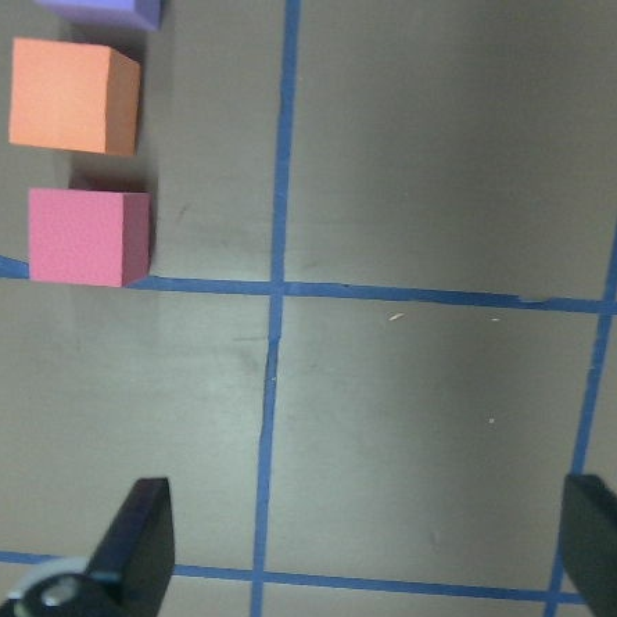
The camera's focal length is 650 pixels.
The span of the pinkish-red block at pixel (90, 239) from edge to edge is 77 millimeters.
